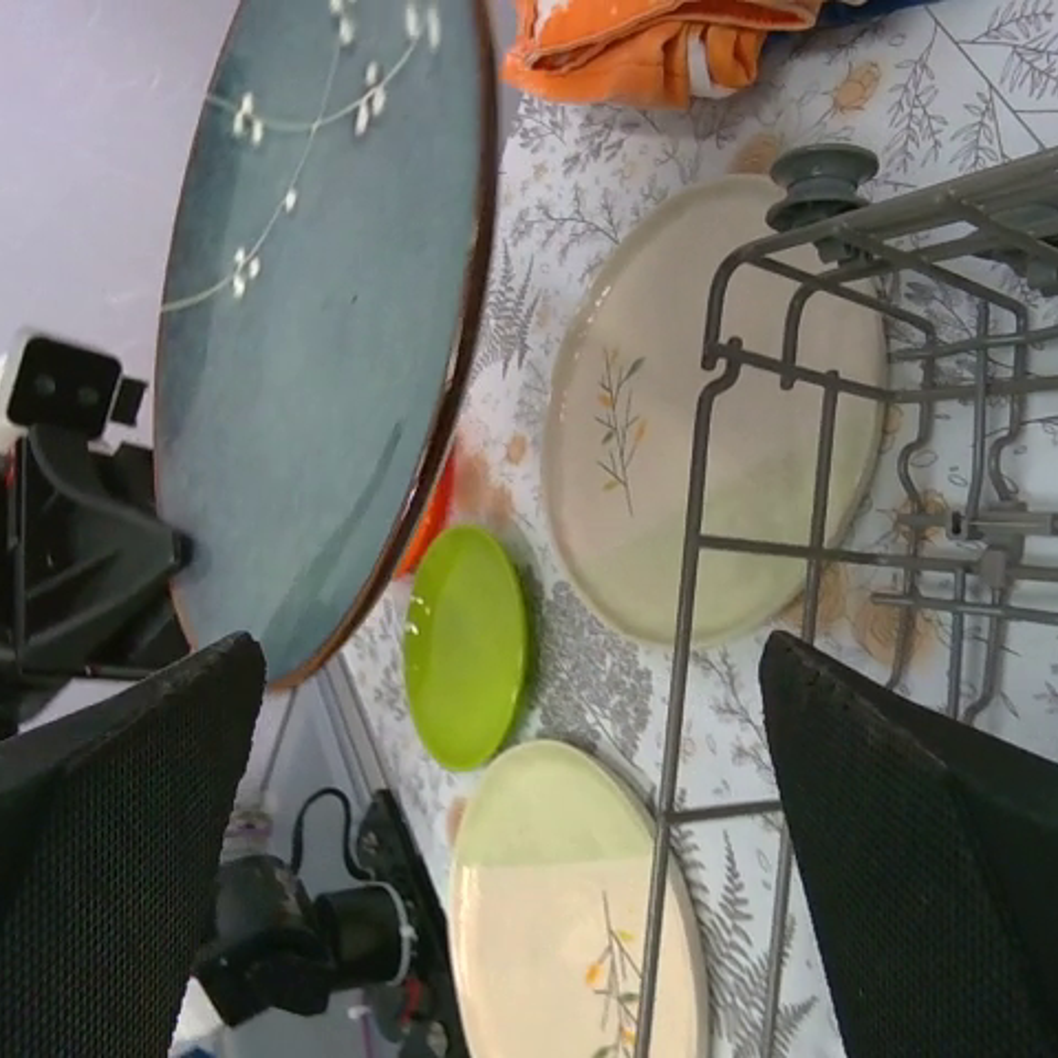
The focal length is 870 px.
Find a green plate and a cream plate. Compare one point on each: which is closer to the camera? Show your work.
Green plate: pixel (463, 638), depth ~ 54.8 cm
Cream plate: pixel (616, 452), depth ~ 43.3 cm
Compare the depths: 43.3 < 54.8
Answer: cream plate
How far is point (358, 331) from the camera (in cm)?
21.4
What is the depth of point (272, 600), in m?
0.227
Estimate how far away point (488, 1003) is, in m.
0.490
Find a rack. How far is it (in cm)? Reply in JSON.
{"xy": [1041, 274], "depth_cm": 23.2}
